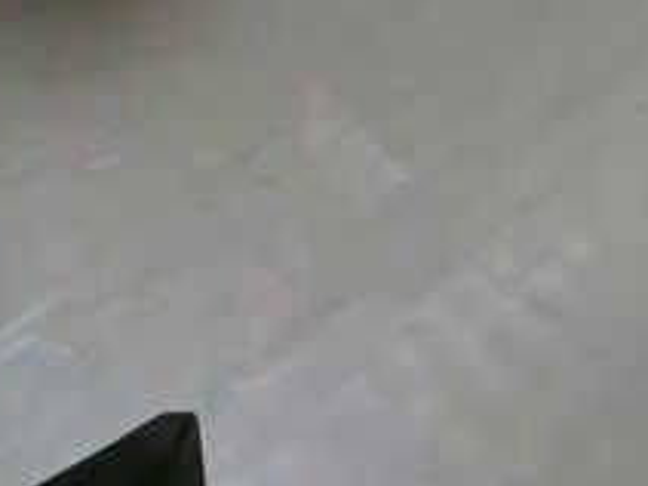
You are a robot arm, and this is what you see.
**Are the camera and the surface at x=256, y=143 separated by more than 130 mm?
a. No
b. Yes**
b

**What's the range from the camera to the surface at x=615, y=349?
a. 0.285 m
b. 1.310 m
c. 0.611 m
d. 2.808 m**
a

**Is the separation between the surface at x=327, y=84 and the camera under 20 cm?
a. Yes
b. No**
b

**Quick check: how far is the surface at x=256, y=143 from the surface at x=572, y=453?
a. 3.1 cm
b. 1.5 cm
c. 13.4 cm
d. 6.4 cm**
c

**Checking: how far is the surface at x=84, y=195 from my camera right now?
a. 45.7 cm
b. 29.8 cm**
b

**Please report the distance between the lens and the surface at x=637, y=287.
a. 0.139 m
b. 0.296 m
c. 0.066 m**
b

